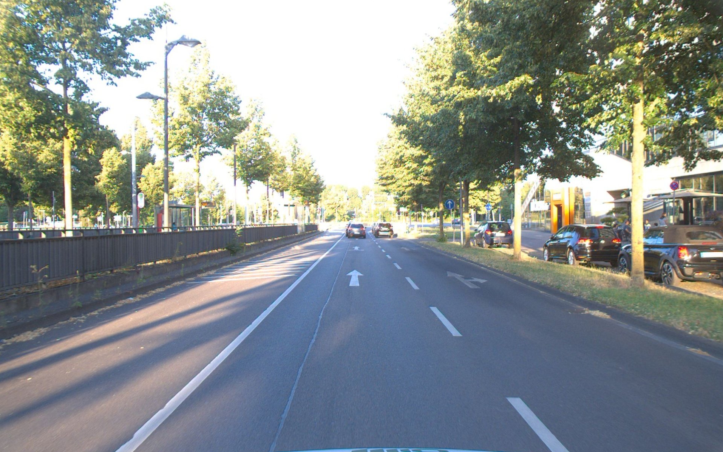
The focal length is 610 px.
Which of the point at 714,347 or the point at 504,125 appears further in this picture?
the point at 504,125

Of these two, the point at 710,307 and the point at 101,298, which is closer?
the point at 710,307

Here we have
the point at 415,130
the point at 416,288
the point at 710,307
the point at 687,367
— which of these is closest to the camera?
the point at 687,367

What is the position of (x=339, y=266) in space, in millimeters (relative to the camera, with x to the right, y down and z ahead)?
(-795, 1402, 22166)

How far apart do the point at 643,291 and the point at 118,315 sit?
10.0 metres

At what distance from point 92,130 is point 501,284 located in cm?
1048

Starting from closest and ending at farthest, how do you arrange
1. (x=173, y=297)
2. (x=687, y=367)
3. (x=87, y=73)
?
(x=687, y=367) < (x=87, y=73) < (x=173, y=297)

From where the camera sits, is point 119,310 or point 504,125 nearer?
point 119,310

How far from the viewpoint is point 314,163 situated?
61.8 m

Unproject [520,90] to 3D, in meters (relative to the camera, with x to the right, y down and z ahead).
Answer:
(3.62, -2.92, 13.79)

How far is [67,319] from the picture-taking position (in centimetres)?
970

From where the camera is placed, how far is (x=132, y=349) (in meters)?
7.82

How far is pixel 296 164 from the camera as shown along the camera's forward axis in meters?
51.6

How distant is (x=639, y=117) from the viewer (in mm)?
12931

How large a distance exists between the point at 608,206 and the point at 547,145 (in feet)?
87.7

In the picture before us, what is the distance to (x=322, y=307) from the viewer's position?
11510 millimetres

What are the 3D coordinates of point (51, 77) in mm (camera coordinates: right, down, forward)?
(-5622, -2565, 11102)

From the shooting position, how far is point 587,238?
69.3ft

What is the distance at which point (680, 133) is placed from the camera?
1463 centimetres

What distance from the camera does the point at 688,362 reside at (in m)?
7.21

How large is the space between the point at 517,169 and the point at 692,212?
1769 cm

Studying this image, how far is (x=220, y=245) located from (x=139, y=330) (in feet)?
48.2

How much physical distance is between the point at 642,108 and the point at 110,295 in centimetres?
1187
